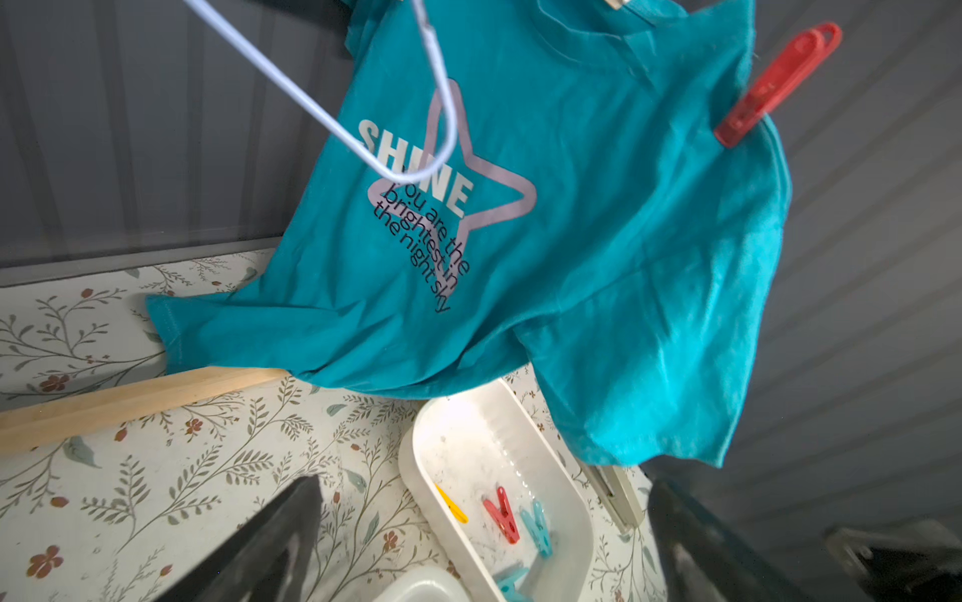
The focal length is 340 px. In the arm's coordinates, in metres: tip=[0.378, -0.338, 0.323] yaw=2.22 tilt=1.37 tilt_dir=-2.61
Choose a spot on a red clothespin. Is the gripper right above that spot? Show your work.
Red clothespin: at (775, 86)
Spot straight below the gripper: below the image
Gap right in the image ≈ 0.091 m
Gap up in the image ≈ 0.152 m
Image right, in the arm's axes = (cos(yaw), sin(yaw)) = (cos(2.22), sin(2.22)) = (-0.605, 0.797)
Image up, in the arm's axes = (-sin(yaw), cos(yaw)) = (-0.797, -0.605)
Move = gap right × image right + gap up × image up = 0.091 × (-0.605, 0.797) + 0.152 × (-0.797, -0.605) = (-0.176, -0.019) m
Target = tip + move = (0.378, -0.338) + (-0.176, -0.019) = (0.202, -0.357) m
Distance to move = √((-0.176)² + (-0.019)²) = 0.177 m
Lined up (within 0.02 m)? 0.177 ≥ 0.02, so no
